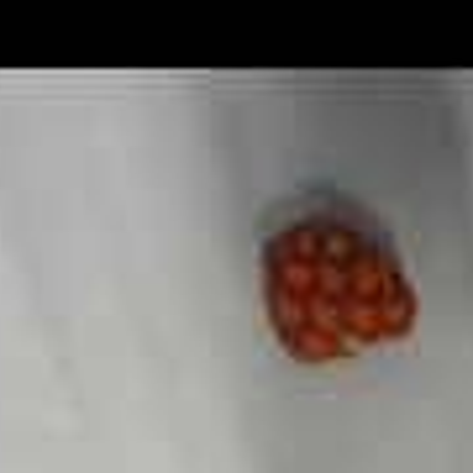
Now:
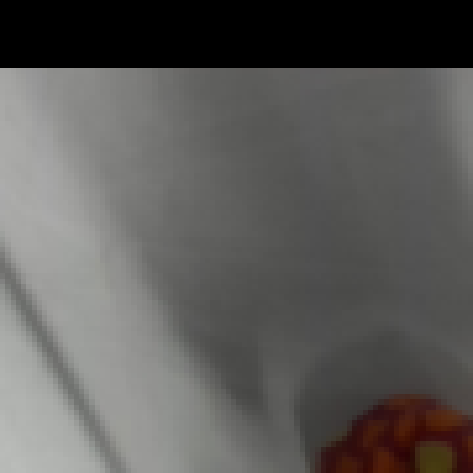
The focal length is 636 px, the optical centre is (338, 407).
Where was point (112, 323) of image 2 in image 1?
[141, 133]
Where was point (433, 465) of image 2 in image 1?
[335, 247]
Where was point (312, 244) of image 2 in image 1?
[285, 102]
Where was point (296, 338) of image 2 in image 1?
[265, 167]
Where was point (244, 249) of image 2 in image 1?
[239, 97]
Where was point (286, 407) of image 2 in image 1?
[250, 215]
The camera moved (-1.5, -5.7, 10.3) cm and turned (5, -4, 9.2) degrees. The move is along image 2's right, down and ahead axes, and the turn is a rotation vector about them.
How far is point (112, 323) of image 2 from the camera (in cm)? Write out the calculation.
In image 1: (141, 133)
Lens distortion: small
With the camera's turn undone = (141, 133) rotated by (-5, 4, -9.2) degrees = (159, 231)
Shift in y = 231 - 323 = -92 px
Pixels from centre = 231 - 407 = -176 px
Depth = (focal length * move down - pixels from centre * move ahead) / shift = (636 * (-5.7) - (-176) * 10.3) / (-92) = (-3625.2 - (-1812.8)) / (-92) = -1812.4 / (-92) = 19.7 cm
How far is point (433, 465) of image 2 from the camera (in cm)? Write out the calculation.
In image 1: (335, 247)
Lens distortion: small
With the camera's turn undone = (335, 247) rotated by (-5, 4, -9.2) degrees = (358, 304)
Shift in y = 304 - 465 = -161 px
Pixels from centre = 304 - 407 = -103 px
Depth = (focal length * move down - pixels from centre * move ahead) / shift = (636 * (-5.7) - (-103) * 10.3) / (-161) = (-3625.2 - (-1060.9)) / (-161) = -2564.3 / (-161) = 15.9 cm
